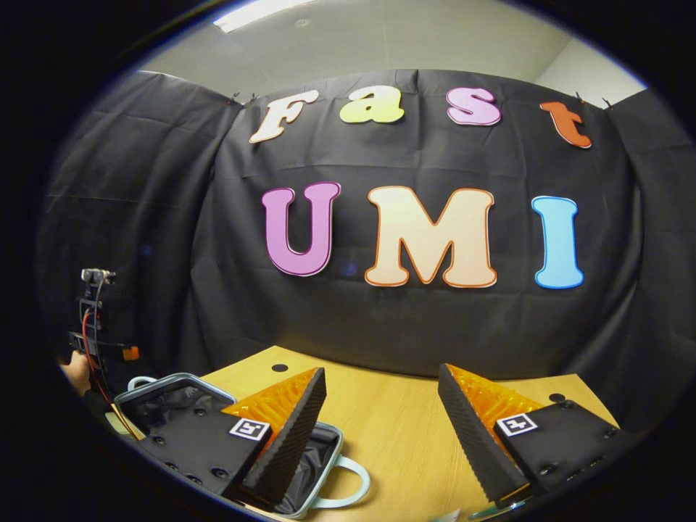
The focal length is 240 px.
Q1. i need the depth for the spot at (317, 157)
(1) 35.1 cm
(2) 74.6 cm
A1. (2) 74.6 cm

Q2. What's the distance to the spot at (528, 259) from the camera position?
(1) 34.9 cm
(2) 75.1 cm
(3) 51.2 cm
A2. (3) 51.2 cm

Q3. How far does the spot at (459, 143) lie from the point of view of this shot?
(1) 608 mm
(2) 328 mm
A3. (1) 608 mm

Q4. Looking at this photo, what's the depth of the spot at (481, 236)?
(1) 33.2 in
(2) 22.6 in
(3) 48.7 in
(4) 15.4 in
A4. (2) 22.6 in

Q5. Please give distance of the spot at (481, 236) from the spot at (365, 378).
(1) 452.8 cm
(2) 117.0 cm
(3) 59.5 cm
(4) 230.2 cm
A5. (3) 59.5 cm

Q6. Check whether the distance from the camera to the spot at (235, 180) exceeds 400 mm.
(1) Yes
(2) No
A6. (1) Yes

